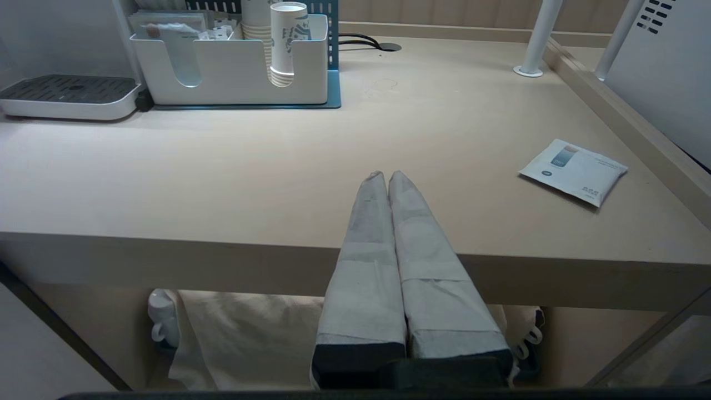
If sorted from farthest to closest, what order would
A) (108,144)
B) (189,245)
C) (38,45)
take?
(38,45) > (108,144) > (189,245)

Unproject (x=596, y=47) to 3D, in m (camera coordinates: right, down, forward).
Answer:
(0.584, -0.382, 0.865)

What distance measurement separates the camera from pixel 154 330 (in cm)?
67.8

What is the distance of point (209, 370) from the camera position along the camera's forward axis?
2.396 feet

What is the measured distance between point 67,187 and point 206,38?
0.892 feet

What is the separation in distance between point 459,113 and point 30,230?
0.583 m

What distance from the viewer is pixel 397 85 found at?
2.190ft

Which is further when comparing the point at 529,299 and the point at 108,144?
the point at 108,144

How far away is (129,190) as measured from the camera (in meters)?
0.427

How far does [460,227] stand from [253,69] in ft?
1.258

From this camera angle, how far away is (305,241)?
372 millimetres

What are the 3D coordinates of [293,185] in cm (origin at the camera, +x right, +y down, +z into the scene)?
(-7.4, -2.5, 44.0)

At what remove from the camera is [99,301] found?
1.888 feet

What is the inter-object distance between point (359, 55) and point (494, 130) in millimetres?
364

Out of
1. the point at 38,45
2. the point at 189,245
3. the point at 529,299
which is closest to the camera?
the point at 189,245

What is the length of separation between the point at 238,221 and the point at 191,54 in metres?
0.299

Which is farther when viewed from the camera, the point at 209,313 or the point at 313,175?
the point at 209,313

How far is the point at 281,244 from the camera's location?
368 millimetres

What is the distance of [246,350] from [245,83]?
512 mm

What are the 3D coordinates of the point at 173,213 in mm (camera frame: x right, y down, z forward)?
(-199, 9, 398)

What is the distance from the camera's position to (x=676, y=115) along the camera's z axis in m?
0.515

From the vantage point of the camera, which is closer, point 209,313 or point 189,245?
point 189,245

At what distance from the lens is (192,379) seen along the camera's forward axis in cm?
73.0
